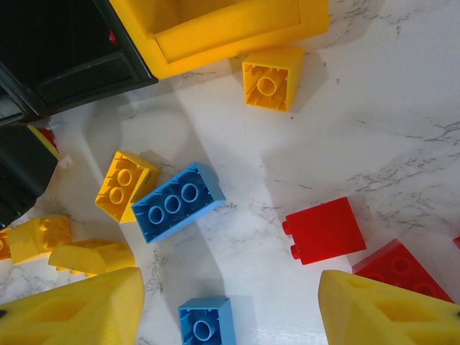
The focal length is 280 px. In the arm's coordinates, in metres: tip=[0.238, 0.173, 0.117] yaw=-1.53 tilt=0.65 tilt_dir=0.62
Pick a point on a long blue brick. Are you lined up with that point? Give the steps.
Long blue brick: pixel (177, 202)
Where the gripper would land if it went straight down: (289, 245)
Error right in the image: about -0.079 m
Error up in the image: about 0.027 m
Image right, in the arm's axes = (cos(yaw), sin(yaw)) = (cos(-1.53), sin(-1.53)) = (0.041, -0.999)
Image up, in the arm's axes = (-sin(yaw), cos(yaw)) = (0.999, 0.041)
Move = error right * image right + error up * image up = -0.079 * (0.041, -0.999) + 0.027 * (0.999, 0.041) = (0.024, 0.080) m
New position = tip + move = (0.238, 0.173) + (0.024, 0.080) = (0.262, 0.253) m
Length of the move = sqrt(0.024^2 + 0.080^2) = 0.084 m
Lined up (within 0.02 m)? 0.084 >= 0.02, so no
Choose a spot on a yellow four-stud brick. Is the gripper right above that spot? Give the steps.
Yellow four-stud brick: pixel (272, 80)
Where the gripper would land if it went straight down: (289, 245)
Error right in the image: about -0.006 m
Error up in the image: about 0.103 m
Image right, in the arm's axes = (cos(yaw), sin(yaw)) = (cos(-1.53), sin(-1.53)) = (0.041, -0.999)
Image up, in the arm's axes = (-sin(yaw), cos(yaw)) = (0.999, 0.041)
Move = error right * image right + error up * image up = -0.006 * (0.041, -0.999) + 0.103 * (0.999, 0.041) = (0.103, 0.010) m
New position = tip + move = (0.238, 0.173) + (0.103, 0.010) = (0.341, 0.183) m
Length of the move = sqrt(0.103^2 + 0.010^2) = 0.103 m
Lined up (within 0.02 m)? 0.103 >= 0.02, so no
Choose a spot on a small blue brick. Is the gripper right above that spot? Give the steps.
Small blue brick: pixel (205, 323)
Where the gripper would land if it went straight down: (289, 245)
Error right in the image: about -0.056 m
Error up in the image: about -0.056 m
Image right, in the arm's axes = (cos(yaw), sin(yaw)) = (cos(-1.53), sin(-1.53)) = (0.041, -0.999)
Image up, in the arm's axes = (-sin(yaw), cos(yaw)) = (0.999, 0.041)
Move = error right * image right + error up * image up = -0.056 * (0.041, -0.999) + (-0.056) * (0.999, 0.041) = (-0.058, 0.054) m
New position = tip + move = (0.238, 0.173) + (-0.058, 0.054) = (0.180, 0.227) m
Length of the move = sqrt((-0.058)^2 + 0.054^2) = 0.079 m
Lined up (within 0.02 m)? 0.079 >= 0.02, so no
